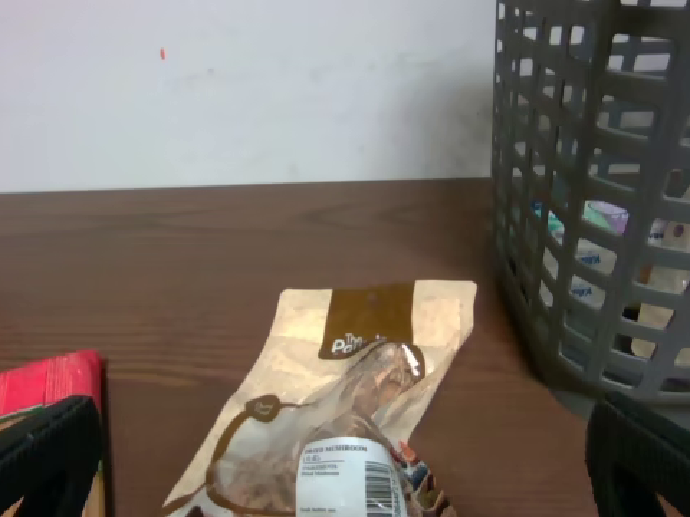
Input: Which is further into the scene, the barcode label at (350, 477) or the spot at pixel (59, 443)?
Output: The barcode label at (350, 477) is deeper.
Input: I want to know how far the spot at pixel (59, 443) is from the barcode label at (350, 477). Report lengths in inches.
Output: Around 5.9 in.
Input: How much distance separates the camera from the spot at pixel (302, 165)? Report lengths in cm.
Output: Looks like 61.4 cm.
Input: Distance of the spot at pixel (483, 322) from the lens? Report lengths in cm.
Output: I'd say 37.8 cm.
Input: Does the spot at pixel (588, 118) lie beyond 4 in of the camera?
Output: yes
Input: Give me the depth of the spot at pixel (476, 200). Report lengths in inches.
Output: 22.3 in.
